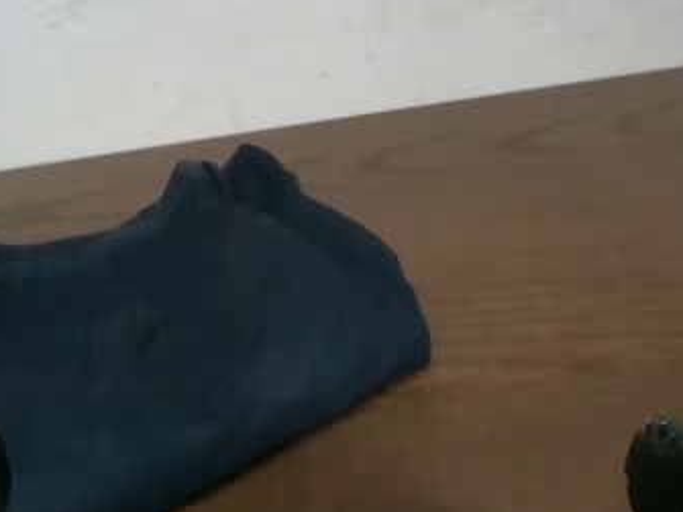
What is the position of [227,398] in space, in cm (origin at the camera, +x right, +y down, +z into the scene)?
(-4.7, 5.8, 27.4)

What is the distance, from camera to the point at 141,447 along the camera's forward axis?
26.1 cm

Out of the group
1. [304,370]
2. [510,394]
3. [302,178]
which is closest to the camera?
[304,370]

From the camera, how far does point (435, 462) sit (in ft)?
0.96

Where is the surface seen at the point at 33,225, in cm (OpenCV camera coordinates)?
(-24.7, -2.4, 52.0)

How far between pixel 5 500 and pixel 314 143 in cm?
49.5

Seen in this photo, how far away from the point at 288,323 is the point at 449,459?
92mm

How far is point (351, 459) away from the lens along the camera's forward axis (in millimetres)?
298

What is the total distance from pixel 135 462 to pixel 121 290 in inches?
5.45

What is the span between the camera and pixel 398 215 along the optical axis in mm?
461

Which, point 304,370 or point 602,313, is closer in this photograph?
point 304,370

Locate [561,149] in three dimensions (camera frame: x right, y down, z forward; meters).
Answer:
(0.168, -0.082, 0.509)

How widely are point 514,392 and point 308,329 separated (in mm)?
104

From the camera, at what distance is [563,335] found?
1.134 ft

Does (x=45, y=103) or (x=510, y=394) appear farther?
(x=45, y=103)

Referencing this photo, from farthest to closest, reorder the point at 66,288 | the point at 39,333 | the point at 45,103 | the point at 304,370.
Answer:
the point at 45,103, the point at 66,288, the point at 39,333, the point at 304,370

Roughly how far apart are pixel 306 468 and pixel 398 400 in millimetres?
56

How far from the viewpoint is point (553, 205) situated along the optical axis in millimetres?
446

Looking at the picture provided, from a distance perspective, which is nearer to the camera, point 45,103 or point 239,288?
point 239,288

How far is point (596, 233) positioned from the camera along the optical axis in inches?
16.29

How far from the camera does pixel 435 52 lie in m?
0.59

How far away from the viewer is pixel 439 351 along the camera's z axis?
1.138ft

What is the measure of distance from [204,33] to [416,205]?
0.25 metres
